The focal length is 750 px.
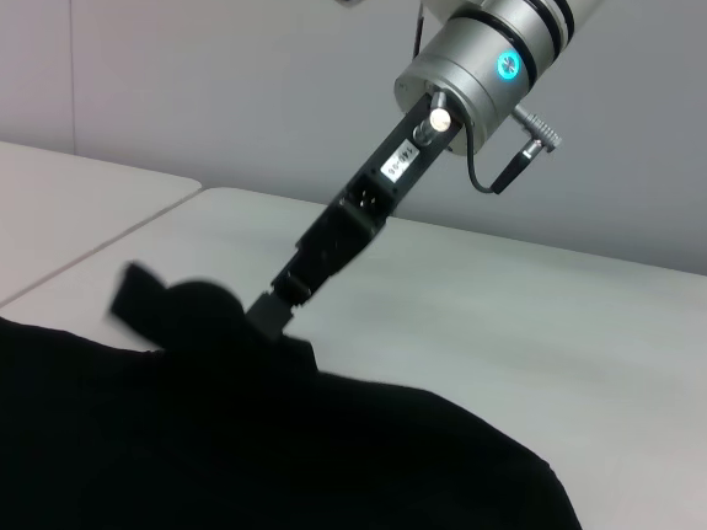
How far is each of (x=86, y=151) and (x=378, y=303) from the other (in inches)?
18.47

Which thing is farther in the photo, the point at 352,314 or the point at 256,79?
the point at 256,79

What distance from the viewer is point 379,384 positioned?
45.5 cm

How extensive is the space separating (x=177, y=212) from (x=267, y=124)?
0.505ft

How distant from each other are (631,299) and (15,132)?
0.707m

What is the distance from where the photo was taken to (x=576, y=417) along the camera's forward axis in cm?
46.1

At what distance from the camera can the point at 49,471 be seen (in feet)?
1.184

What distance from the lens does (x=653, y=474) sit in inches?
16.36

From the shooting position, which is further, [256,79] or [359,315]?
[256,79]

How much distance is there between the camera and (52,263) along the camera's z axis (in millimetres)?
588

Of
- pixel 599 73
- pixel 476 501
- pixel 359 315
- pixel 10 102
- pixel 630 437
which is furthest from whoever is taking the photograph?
pixel 10 102

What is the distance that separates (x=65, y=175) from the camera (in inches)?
31.24

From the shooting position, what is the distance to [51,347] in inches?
18.32

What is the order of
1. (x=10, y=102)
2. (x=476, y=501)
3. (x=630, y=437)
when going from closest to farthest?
1. (x=476, y=501)
2. (x=630, y=437)
3. (x=10, y=102)

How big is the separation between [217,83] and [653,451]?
58.4cm

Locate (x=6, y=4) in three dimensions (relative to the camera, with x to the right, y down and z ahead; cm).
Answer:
(-38.2, -28.8, 84.1)

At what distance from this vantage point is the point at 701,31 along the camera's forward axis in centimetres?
68.7

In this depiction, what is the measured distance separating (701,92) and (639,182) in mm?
98

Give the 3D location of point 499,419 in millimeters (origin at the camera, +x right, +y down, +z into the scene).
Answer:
(88, 93, 449)

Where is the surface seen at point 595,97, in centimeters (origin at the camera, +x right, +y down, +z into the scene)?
(23.4, -16.2, 73.0)

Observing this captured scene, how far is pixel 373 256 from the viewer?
67.8 centimetres

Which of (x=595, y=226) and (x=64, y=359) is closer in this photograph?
(x=64, y=359)

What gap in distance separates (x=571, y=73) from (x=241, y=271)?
1.226 ft
